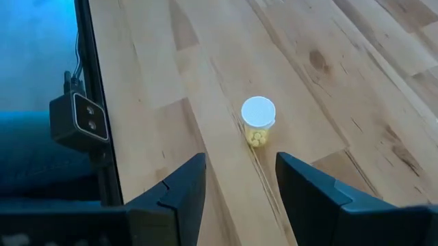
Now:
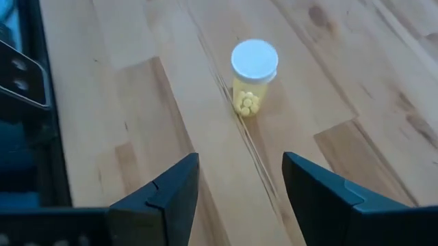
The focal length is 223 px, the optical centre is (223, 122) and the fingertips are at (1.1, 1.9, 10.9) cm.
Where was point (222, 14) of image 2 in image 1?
[237, 61]
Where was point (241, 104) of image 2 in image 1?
[252, 137]
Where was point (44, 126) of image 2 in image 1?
[104, 154]
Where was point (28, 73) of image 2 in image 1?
[95, 115]
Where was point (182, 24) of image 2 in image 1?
[205, 70]
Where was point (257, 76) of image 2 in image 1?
[260, 125]
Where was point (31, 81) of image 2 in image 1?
[97, 121]
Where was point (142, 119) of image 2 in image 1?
[175, 149]
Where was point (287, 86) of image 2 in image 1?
[290, 121]
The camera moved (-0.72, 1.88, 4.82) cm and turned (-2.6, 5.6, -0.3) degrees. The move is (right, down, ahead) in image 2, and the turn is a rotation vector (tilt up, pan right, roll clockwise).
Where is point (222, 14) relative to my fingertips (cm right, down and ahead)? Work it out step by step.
Match in image 1: (237, 61)
Lens distortion: small
Corrected for the turn = (237, 61) rotated by (2.6, -5.6, 0.3) degrees = (216, 50)
Disparity in y = 50 - 14 = 36 px
Pixels from centre = 50 - 122 = -72 px
Depth = (focal length * move down - pixels from centre * move ahead) / disparity = (223 * 1.88 - (-72) * 4.82) / 36 = (419.24 - (-347.04)) / 36 = 766.28 / 36 = 21.3 cm
Right of the camera ≈ -0.1 cm
Down from the camera ≈ -10.5 cm
From the fingertips = (right, down, depth) - fingertips = (-0.1, -10.5, 21.3) - (1.1, 1.9, 10.9) = (-1.2, -12.4, 10.4) cm
Between the fingers? no
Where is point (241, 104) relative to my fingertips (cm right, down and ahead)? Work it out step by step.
Match in image 1: (252, 137)
Lens distortion: small
Corrected for the turn = (252, 137) rotated by (2.6, -5.6, 0.3) degrees = (230, 127)
Disparity in y = 127 - 104 = 23 px
Pixels from centre = 127 - 122 = 5 px
Depth = (focal length * move down - pixels from centre * move ahead) / disparity = (223 * 1.88 - 5 * 4.82) / 23 = (419.24 - 24.1) / 23 = 395.14 / 23 = 17.2 cm
Right of the camera = (x - centre x) * depth / focal length = (241 - 223) * 17.2 / 223 = 1.4 cm
Down from the camera = (y - centre y) * depth / focal length = (104 - 122) * 17.2 / 223 = -1.4 cm
From the fingertips = (right, down, depth) - fingertips = (1.4, -1.4, 17.2) - (1.1, 1.9, 10.9) = (0.3, -3.3, 6.3) cm
Between the fingers? no
